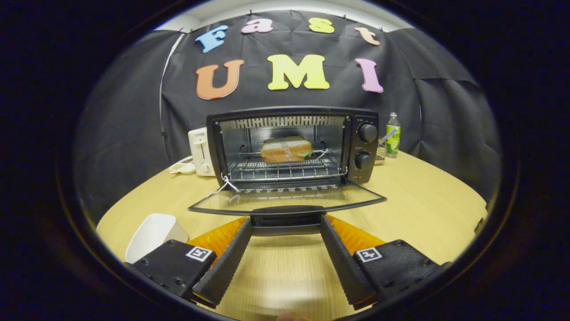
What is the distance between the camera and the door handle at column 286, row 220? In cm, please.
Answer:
14.6 centimeters
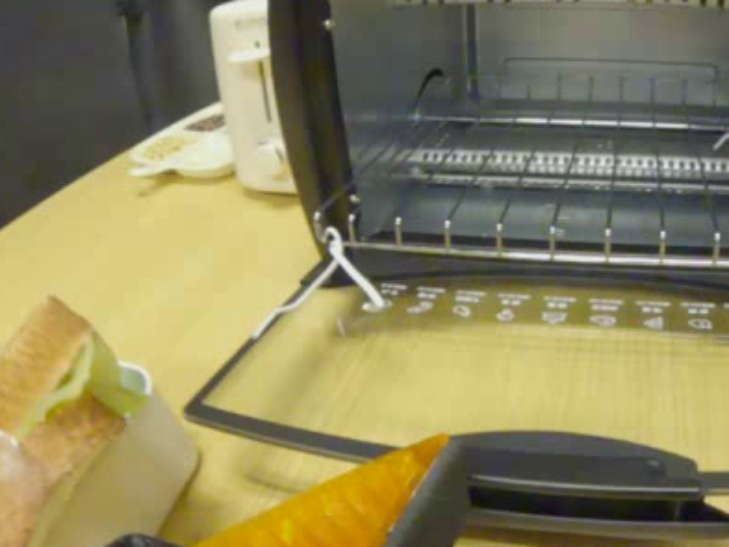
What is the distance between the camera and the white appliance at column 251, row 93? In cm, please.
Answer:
40.9 centimeters
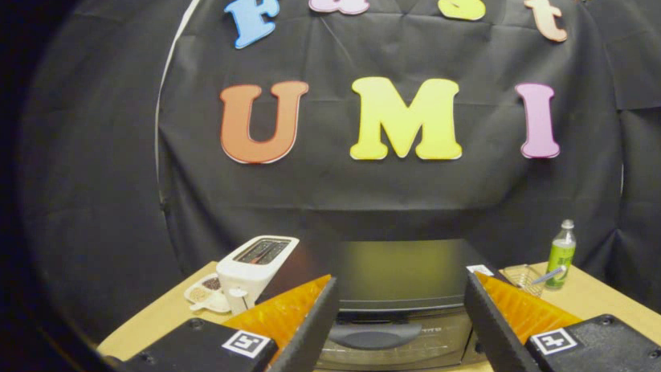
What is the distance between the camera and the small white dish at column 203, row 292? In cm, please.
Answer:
56.4 centimeters
